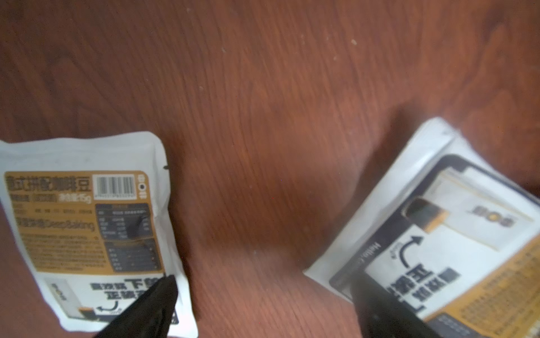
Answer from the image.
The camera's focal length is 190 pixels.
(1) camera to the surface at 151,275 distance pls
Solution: 107 millimeters
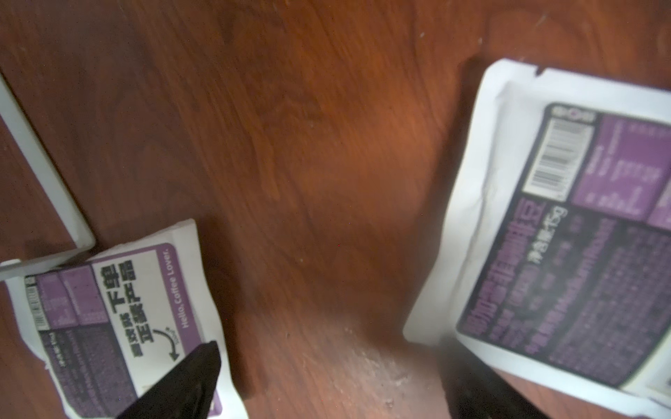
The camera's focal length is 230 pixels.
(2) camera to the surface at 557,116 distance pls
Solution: 79 millimeters
